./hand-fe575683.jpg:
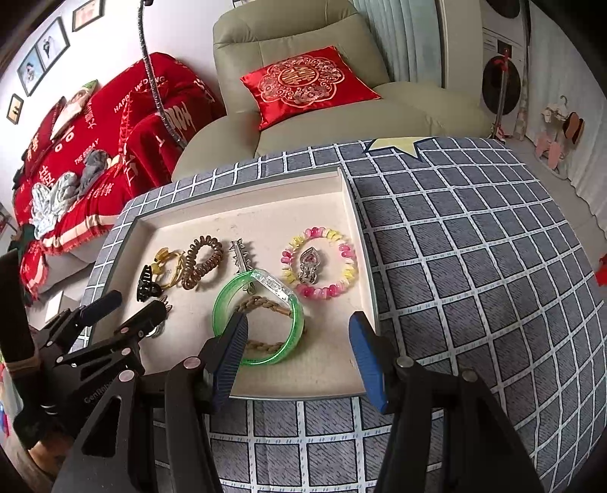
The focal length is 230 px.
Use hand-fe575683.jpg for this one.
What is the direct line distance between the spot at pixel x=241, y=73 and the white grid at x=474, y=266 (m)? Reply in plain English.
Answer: roughly 1.080 meters
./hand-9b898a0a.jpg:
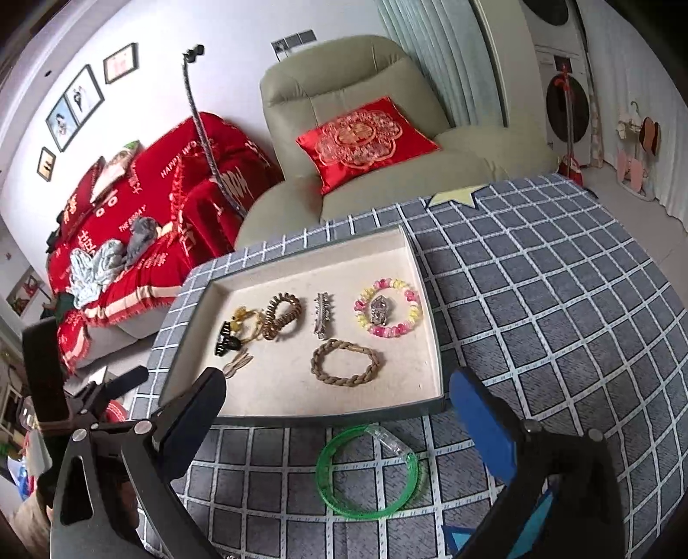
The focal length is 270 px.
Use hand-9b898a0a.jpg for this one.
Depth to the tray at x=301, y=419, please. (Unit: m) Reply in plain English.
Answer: Somewhere near 0.174 meters.
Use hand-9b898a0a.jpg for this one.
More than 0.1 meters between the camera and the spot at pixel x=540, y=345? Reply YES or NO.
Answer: YES
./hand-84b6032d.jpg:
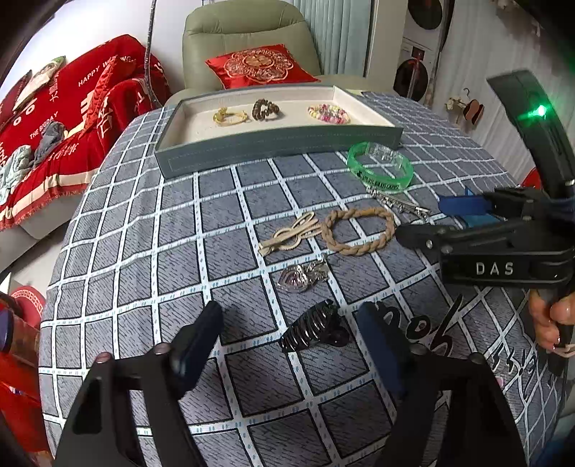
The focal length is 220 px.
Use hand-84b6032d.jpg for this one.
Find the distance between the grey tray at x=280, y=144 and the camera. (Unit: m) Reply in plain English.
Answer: About 0.210 meters from the camera.
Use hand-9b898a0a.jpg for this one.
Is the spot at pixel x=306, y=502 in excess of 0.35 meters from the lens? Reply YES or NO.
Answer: NO
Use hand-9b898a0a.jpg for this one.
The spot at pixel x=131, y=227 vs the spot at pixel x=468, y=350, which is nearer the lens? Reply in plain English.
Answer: The spot at pixel x=468, y=350, by the look of it.
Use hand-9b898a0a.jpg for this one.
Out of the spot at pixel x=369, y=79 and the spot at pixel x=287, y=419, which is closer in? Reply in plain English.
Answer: Looks like the spot at pixel x=287, y=419.
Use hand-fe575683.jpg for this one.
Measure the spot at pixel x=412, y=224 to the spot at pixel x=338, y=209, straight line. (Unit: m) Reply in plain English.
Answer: It comes to 0.078 meters.
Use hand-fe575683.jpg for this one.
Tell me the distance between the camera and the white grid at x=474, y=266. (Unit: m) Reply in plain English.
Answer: Looks like 0.168 meters.
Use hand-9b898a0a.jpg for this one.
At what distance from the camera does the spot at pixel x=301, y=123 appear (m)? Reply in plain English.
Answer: About 0.992 meters from the camera.
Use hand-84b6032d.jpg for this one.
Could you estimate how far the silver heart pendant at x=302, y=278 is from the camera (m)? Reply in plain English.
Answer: Looks like 0.135 meters.
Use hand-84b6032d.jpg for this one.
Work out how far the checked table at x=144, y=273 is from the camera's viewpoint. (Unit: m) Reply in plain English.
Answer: Roughly 0.137 meters from the viewpoint.
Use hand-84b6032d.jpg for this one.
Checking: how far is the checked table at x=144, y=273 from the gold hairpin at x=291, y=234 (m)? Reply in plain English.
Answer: Roughly 0.114 meters.
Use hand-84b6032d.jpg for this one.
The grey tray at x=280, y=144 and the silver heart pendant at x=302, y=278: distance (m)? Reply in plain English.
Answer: Approximately 0.146 meters.
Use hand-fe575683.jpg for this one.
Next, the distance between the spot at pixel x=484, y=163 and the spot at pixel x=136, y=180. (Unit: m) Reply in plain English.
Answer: Straight line: 0.976 meters.
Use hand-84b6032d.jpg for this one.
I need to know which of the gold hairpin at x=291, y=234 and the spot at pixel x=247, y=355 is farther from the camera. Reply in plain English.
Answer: The gold hairpin at x=291, y=234 is the farther one.
